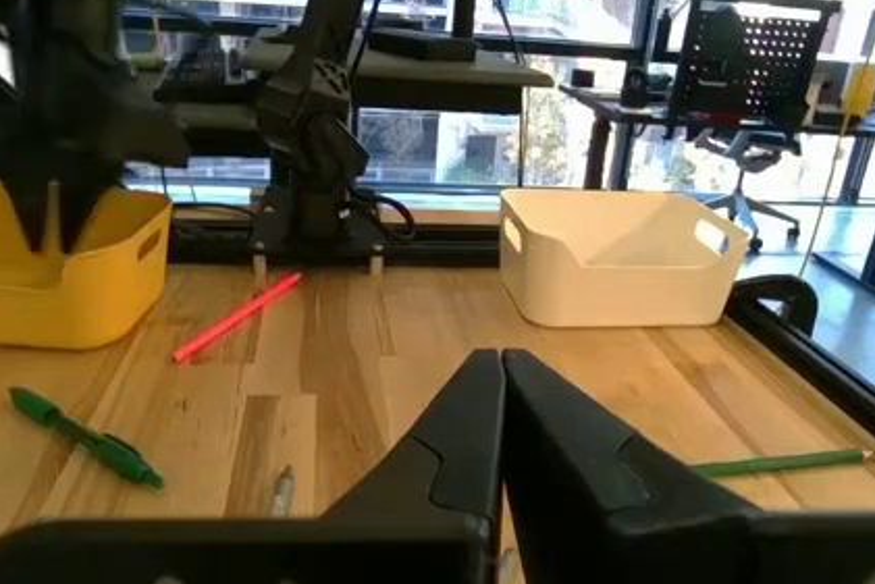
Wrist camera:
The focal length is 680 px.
Relative to where the gripper currently aims, the green pencil lies 9.4 inches to the right and 7.9 inches down.
The side offset from the fingertips to the white bin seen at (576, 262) works out to 3.7 inches to the right.
